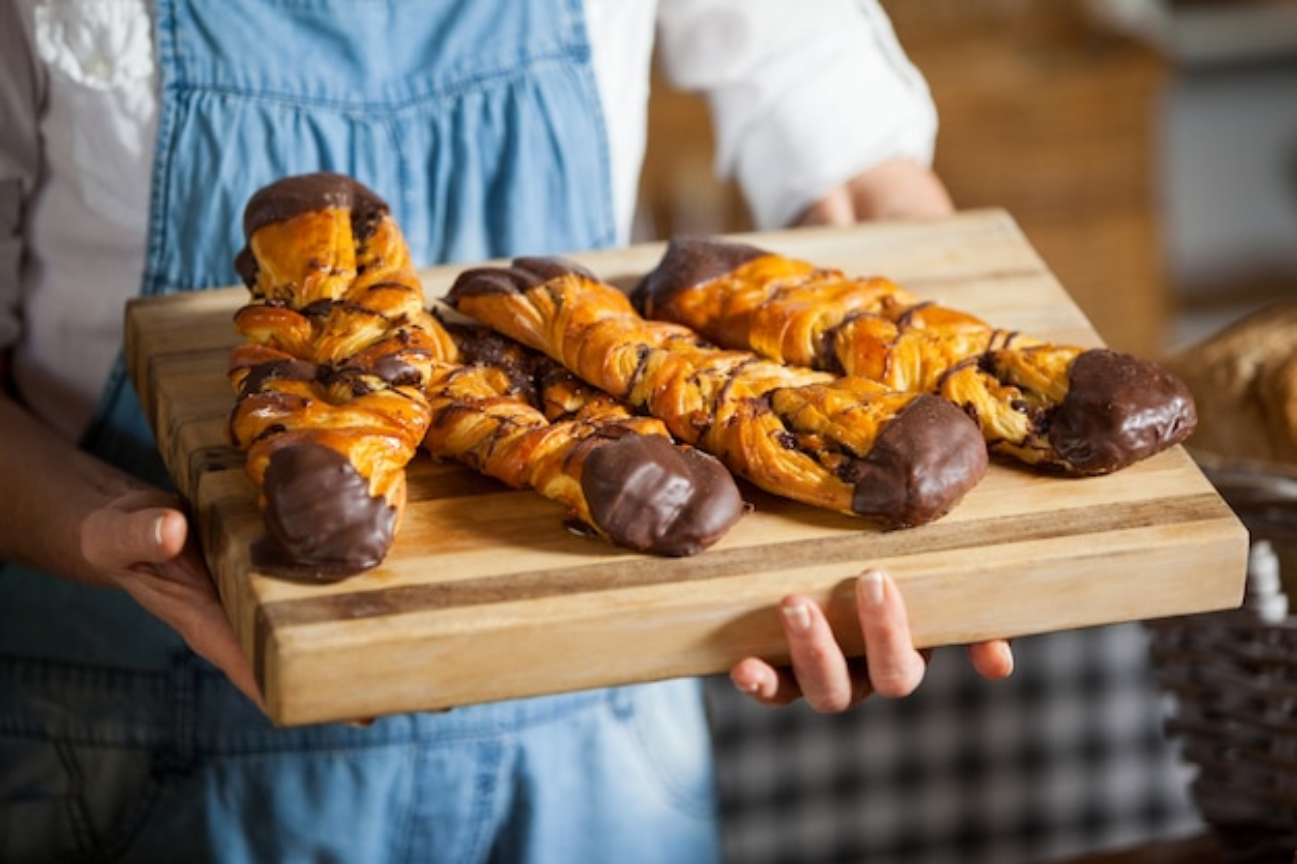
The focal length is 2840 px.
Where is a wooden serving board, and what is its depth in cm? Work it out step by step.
Position in the image: (715, 601)
Edge pixels: (210, 560), (1221, 502)
Size in pixels = sqrt((1221 - 210)^2 + (560 - 502)^2) = 1013 px
Real size: about 31.3 cm
Distance = focal length * real size / size in pixels = 2840 * 31.3 / 1013 = 87.8 cm
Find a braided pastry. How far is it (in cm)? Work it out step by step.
Position in the image: (925, 355)
Edge pixels: (655, 268), (1186, 434)
Size in pixels = sqrt((1186 - 655)^2 + (434 - 268)^2) = 556 px
Real size: about 18.5 cm
Distance = focal length * real size / size in pixels = 2840 * 18.5 / 556 = 94.5 cm
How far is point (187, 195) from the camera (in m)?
1.058
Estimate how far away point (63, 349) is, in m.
1.090
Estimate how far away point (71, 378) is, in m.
1.094
